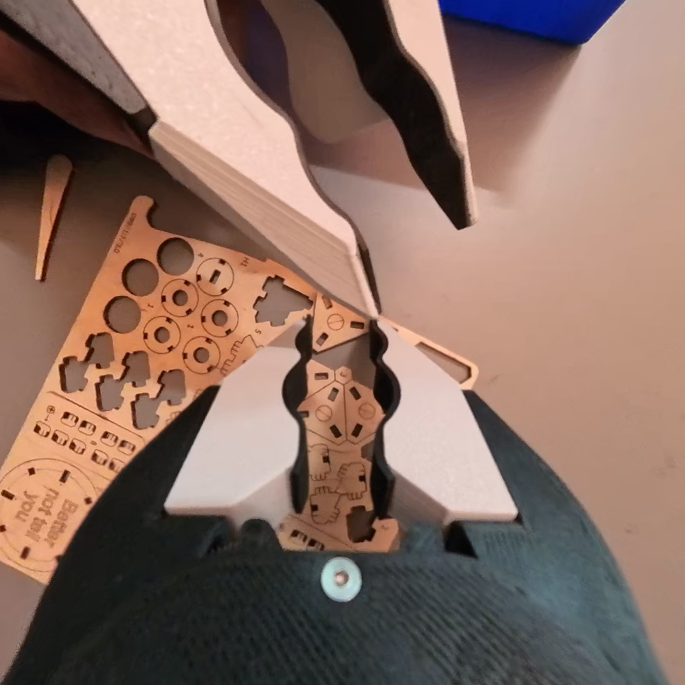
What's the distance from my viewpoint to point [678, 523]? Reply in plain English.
15.3 centimetres.
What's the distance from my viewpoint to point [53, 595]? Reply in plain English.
5.0 centimetres.
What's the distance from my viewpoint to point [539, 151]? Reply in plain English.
15.8 centimetres.
